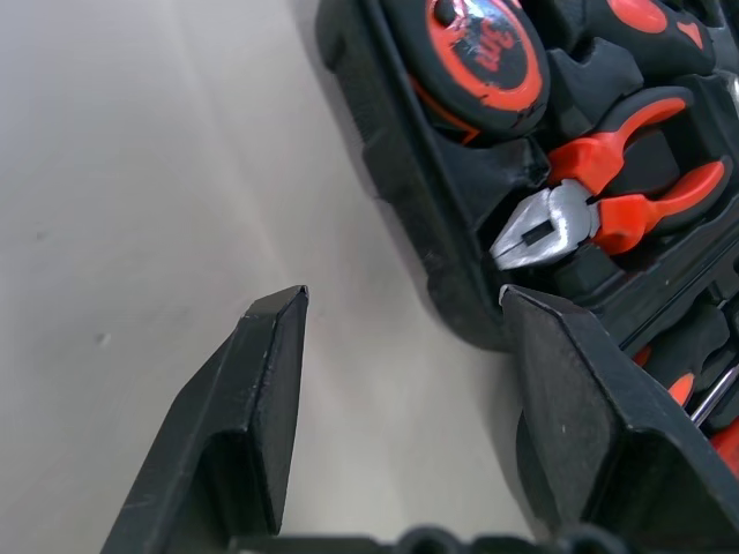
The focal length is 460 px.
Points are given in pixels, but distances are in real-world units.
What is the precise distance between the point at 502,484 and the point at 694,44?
0.18 metres

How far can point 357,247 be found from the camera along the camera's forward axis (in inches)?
5.31

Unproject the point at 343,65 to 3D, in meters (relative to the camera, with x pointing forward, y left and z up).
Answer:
(0.125, 0.007, 0.059)

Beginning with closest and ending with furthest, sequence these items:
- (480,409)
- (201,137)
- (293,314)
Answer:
(293,314) → (201,137) → (480,409)

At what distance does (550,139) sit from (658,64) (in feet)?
0.21

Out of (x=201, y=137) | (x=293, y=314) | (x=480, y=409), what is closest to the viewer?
(x=293, y=314)

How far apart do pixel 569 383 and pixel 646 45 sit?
0.517ft

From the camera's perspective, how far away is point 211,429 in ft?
0.20

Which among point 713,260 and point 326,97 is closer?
point 326,97

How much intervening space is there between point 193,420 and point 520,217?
0.11 meters

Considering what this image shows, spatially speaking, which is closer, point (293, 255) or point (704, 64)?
point (293, 255)

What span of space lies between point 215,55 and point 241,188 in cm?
3.8

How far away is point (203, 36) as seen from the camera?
12.2 centimetres

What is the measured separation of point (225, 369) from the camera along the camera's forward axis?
69 millimetres

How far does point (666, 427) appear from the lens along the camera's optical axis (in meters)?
0.06

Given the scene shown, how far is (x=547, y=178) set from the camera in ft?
0.48

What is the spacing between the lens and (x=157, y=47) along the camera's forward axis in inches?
4.57

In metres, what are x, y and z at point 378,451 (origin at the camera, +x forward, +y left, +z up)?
(0.126, -0.002, -0.048)

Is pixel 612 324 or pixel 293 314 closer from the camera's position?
pixel 293 314

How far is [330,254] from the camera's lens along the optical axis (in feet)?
0.43

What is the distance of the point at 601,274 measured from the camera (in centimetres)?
14.8

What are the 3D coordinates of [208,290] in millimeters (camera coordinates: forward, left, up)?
(111, 39, -3)
